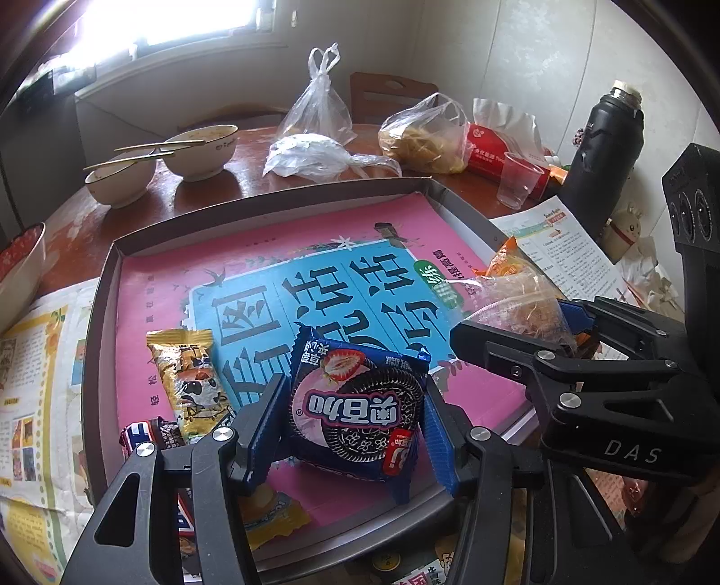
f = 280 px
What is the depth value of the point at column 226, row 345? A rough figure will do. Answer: 0.15 meters
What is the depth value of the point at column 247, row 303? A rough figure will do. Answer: 0.17 meters
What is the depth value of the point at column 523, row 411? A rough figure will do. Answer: 0.14 meters
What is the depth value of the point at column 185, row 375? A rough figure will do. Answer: 0.11 meters
